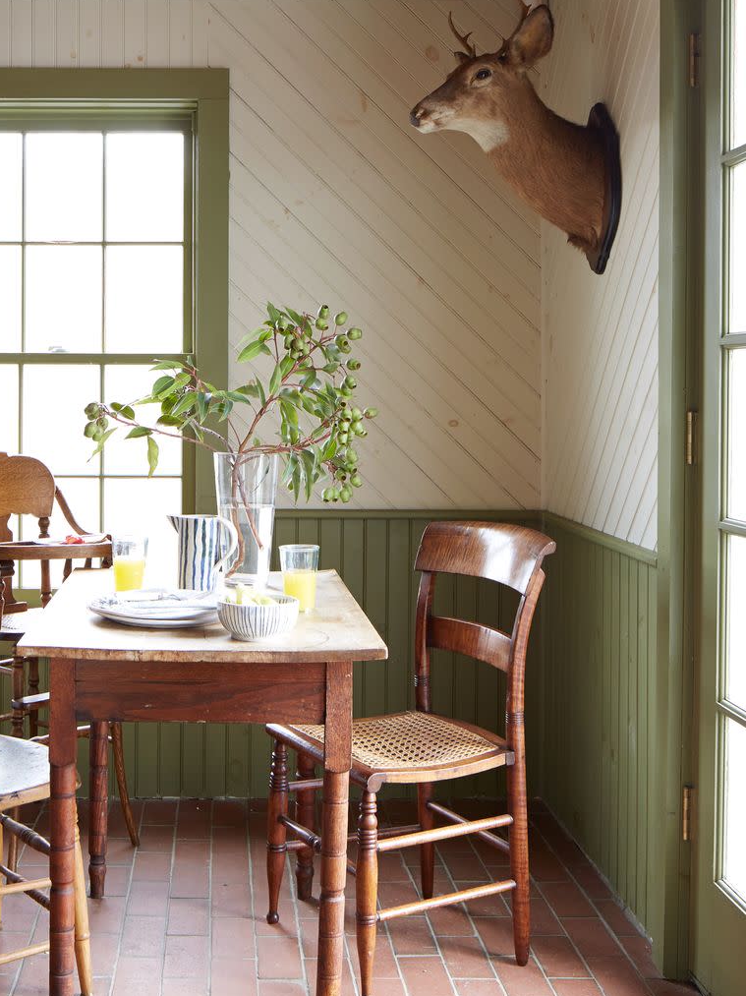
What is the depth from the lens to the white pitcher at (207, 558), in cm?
295.5
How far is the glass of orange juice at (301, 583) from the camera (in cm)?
290.6
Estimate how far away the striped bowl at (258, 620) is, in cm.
253.7
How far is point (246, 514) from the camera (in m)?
2.92
